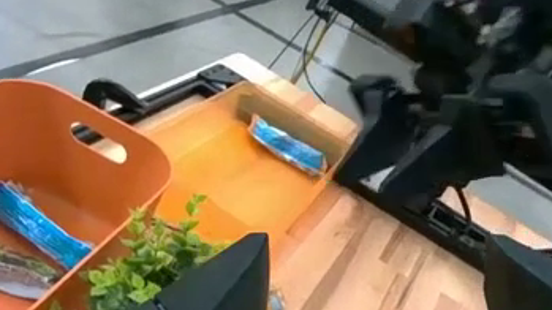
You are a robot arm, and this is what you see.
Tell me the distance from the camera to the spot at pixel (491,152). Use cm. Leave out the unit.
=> 29.9
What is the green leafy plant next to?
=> The plant is next to the deep orange bin with a handle hole.
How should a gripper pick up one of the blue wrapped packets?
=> Grip it gently across its narrow middle so that the wrapper and contents aren't crushed.
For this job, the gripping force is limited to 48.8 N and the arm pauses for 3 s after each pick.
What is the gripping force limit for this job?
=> 48.8 N
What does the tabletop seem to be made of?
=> Light-coloured wood
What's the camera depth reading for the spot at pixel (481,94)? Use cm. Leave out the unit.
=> 29.0
